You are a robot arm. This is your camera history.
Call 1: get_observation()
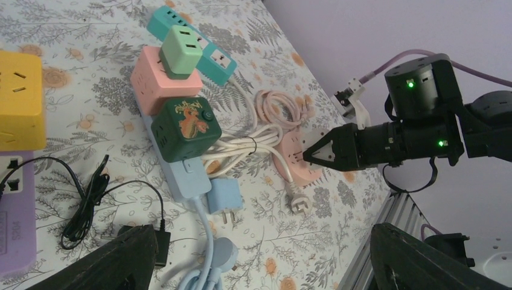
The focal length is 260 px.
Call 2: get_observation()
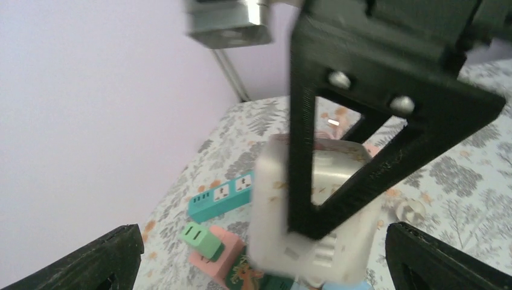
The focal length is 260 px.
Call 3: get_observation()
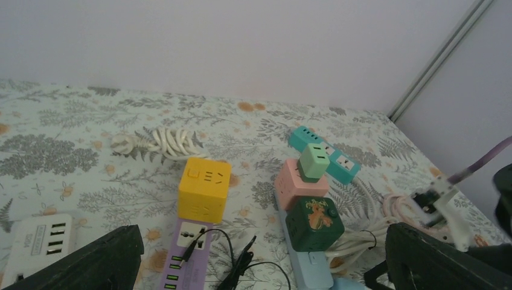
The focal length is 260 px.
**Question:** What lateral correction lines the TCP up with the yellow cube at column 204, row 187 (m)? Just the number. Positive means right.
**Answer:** -0.069

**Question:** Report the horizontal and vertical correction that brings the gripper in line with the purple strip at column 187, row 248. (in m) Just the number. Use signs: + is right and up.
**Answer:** -0.090, -0.179

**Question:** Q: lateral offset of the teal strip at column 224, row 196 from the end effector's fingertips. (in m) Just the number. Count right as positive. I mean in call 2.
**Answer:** -0.070

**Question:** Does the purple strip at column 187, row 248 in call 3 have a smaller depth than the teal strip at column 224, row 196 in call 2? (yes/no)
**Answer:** Yes

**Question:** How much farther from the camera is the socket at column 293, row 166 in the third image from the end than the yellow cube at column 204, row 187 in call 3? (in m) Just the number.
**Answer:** 0.133

